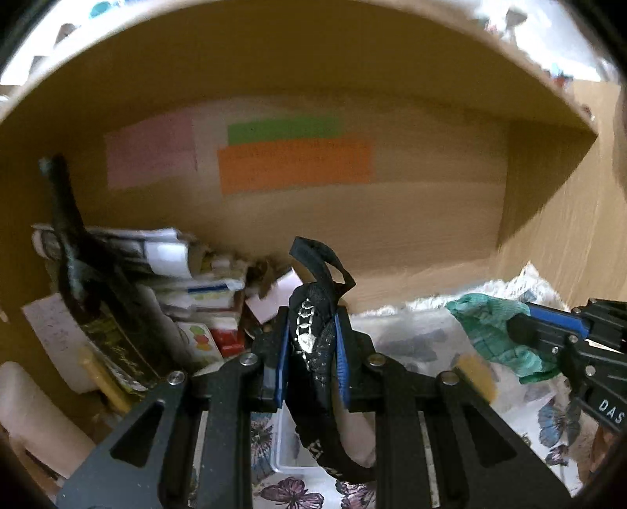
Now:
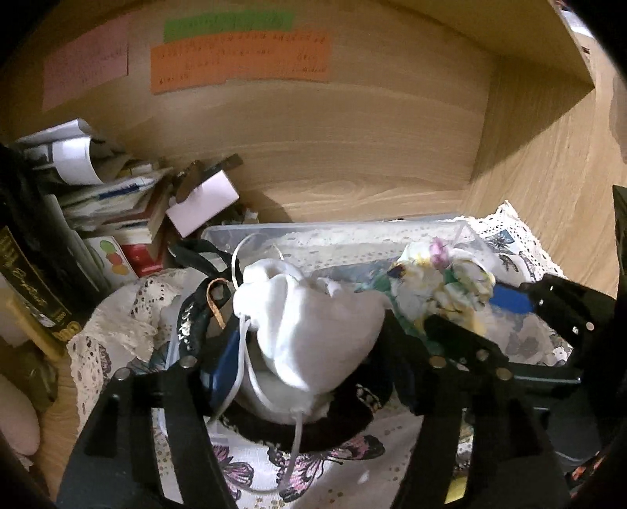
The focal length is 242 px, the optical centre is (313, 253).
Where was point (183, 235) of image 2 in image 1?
[261, 321]
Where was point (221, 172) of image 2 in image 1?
[292, 271]
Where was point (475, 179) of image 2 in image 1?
[501, 245]
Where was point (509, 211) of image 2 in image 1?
[531, 271]
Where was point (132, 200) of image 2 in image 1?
[226, 299]
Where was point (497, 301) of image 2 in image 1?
moved
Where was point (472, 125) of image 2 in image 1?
[494, 196]
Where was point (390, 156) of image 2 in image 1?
[426, 240]
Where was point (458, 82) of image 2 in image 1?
[480, 160]
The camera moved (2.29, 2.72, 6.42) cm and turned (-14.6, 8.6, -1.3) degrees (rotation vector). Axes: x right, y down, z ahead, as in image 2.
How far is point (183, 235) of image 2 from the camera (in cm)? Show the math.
Same point in image 1: (261, 321)
Lens distortion: too large to triangulate
Depth by eye: about 21.8 cm
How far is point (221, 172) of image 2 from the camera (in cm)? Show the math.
Same point in image 1: (292, 271)
Lens distortion: too large to triangulate
Depth by eye: about 21.2 cm
